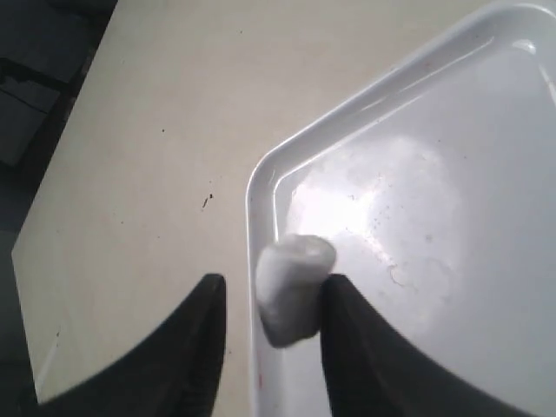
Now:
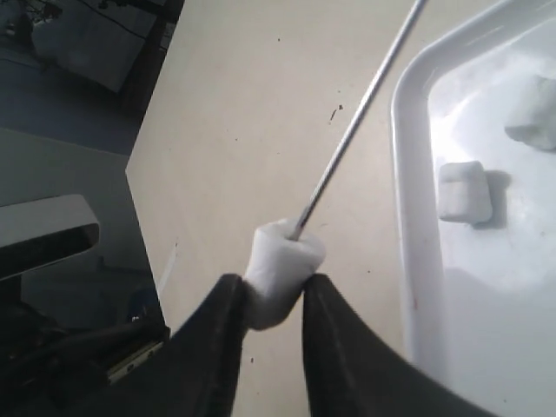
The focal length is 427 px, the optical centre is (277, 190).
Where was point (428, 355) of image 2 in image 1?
out of view
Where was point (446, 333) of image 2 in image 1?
[284, 406]
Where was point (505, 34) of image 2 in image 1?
[322, 146]
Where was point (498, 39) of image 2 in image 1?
[318, 149]
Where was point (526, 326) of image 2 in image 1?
hidden
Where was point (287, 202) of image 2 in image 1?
[164, 286]
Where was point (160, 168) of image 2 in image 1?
[47, 250]
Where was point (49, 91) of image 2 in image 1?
out of view
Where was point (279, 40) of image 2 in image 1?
[163, 131]
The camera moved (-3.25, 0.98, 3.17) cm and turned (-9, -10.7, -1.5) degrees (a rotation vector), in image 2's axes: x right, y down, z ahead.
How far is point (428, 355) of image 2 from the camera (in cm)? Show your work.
Same point in image 1: out of view, so can't triangulate
Estimated depth ≈ 19.2 cm
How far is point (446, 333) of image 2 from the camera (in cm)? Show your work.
Same point in image 1: (284, 406)
Lens distortion: small
Without the rotation = (284, 406) rotated by (9, 10.7, 1.5) degrees = (357, 332)
Disparity in x = 357 − 446 = -89 px
Pixels from centre = 357 − 277 = 80 px
Depth = (focal length × move right − pixels from centre × move ahead) ÷ disparity = (427 × (-3.25) − 80 × 3.17) ÷ (-89) = (-1387.75 − 253.6) ÷ (-89) = -1641.35 ÷ (-89) = 18.4 cm
